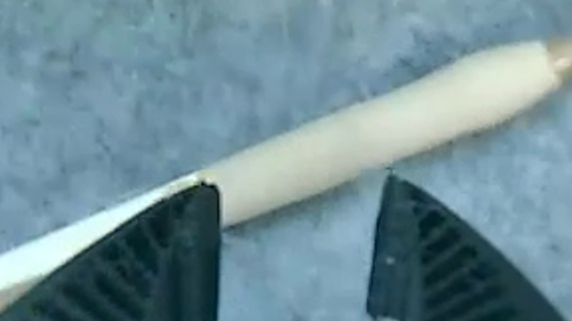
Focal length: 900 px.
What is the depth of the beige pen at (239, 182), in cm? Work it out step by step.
Actual span ≈ 1.1 cm
Edge pixels: (229, 156), (253, 216)
Apparent span = √((253 − 229)² + (216 − 156)²) = 65 px
Depth = focal length × actual span ÷ apparent span = 900 × 1.1 ÷ 65 = 15.2 cm
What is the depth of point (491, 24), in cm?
14.3
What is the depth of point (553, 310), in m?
0.101
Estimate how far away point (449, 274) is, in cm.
10.7
